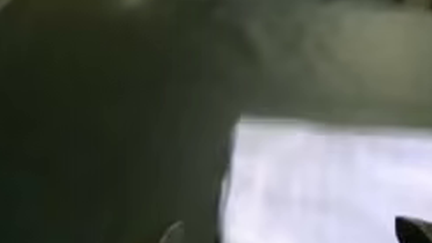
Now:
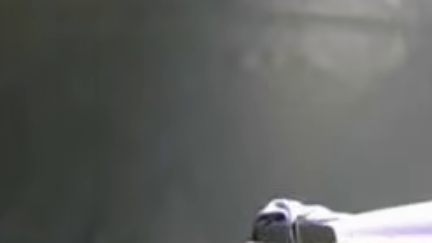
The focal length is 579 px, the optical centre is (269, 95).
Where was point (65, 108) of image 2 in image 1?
[99, 160]
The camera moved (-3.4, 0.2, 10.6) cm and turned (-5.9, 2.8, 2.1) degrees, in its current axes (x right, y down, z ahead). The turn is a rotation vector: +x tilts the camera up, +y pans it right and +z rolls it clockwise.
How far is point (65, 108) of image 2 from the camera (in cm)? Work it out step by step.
In image 1: (99, 160)
Lens distortion: small
With the camera's turn undone = (99, 160) rotated by (5.9, -2.8, -2.1) degrees = (71, 107)
Disparity in x = 71 - 65 = 6 px, too small to triangulate
Depth ≈ 29.5 cm
